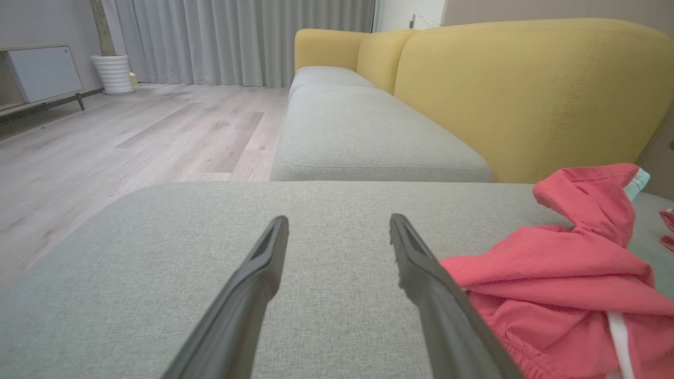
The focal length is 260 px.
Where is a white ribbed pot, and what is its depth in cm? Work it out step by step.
Pixel: (113, 69)
Edges: (100, 76), (129, 70)
Size in pixels = √((129 − 100)² + (76 − 70)²) = 30 px
Physical size ≈ 27.9 cm
Distance = focal length × physical size / size in pixels = 260 × 27.9 / 30 = 241.8 cm
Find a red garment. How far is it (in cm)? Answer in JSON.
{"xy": [560, 275], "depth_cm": 19.7}
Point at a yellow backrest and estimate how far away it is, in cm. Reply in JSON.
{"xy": [548, 90], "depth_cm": 54.9}
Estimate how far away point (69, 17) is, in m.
2.126
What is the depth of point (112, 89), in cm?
256.6
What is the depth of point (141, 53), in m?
3.090
